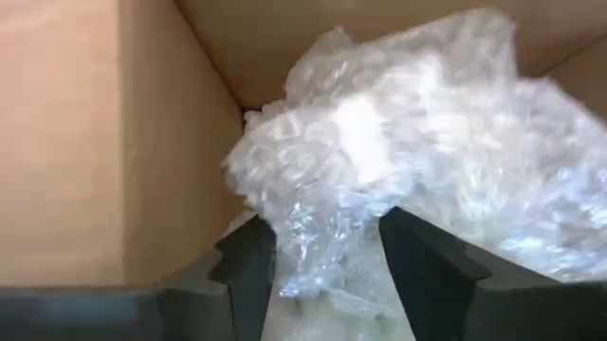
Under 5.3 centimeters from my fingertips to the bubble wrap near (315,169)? Yep.
